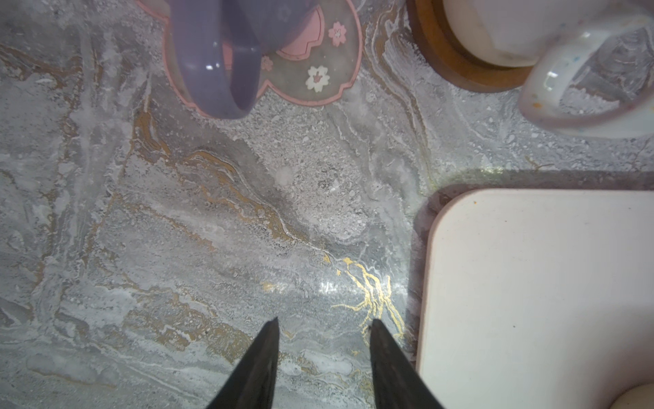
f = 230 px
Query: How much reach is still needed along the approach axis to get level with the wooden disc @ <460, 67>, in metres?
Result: 0.090 metres.
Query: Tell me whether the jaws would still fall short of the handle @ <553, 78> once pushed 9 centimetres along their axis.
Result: No.
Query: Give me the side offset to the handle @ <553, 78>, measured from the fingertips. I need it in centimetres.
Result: Right by 9.5 centimetres.
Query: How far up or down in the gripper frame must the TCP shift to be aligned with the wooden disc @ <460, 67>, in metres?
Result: Up by 0.093 metres.
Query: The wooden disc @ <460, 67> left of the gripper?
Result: No.
